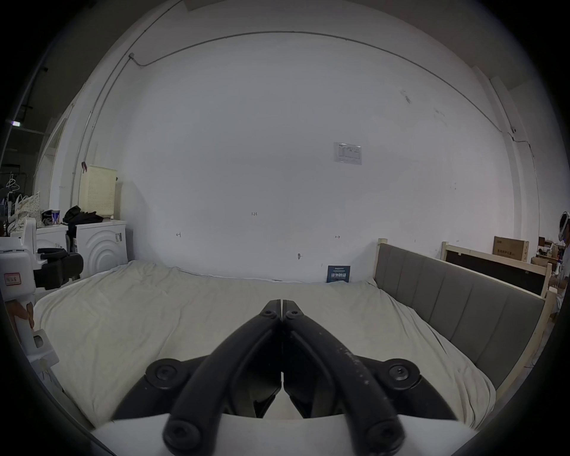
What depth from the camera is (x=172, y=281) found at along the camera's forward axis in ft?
2.91

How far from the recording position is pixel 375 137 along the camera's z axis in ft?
3.74

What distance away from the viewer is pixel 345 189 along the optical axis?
117.6cm

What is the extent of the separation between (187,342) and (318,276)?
97.8 cm

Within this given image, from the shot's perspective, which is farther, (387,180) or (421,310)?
(387,180)

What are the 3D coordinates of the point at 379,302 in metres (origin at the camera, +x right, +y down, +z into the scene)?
(0.517, 0.407, 0.772)

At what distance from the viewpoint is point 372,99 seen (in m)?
1.11

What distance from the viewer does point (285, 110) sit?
1.13 metres

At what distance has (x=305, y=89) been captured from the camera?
3.649 ft

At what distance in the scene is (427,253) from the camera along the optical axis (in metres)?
1.19

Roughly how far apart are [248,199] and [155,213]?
888mm

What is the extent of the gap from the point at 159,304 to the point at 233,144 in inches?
46.27

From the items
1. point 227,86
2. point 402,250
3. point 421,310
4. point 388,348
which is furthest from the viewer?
point 227,86

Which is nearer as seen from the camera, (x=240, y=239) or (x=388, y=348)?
(x=388, y=348)

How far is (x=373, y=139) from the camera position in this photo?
114.2 centimetres

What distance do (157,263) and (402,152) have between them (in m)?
2.28

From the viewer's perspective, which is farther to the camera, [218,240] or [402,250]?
[218,240]

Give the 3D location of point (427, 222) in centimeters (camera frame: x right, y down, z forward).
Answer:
(128.4, -5.7, 117.5)

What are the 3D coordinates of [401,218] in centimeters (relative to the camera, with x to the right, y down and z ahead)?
(95.7, -7.9, 118.1)

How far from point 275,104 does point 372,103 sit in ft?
2.86

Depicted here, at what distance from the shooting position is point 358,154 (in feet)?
3.79

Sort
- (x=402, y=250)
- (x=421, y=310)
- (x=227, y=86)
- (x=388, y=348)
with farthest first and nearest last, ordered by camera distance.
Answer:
(x=227, y=86)
(x=402, y=250)
(x=421, y=310)
(x=388, y=348)

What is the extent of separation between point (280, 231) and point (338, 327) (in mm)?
758
